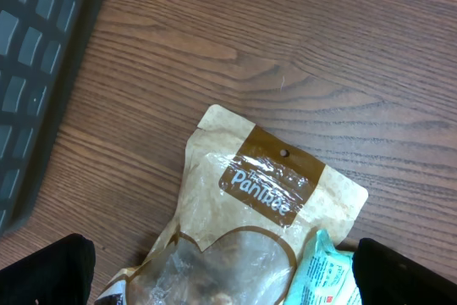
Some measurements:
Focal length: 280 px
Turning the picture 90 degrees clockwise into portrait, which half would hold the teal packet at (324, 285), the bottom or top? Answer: Bottom
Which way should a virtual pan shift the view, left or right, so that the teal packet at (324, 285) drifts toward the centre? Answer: Right
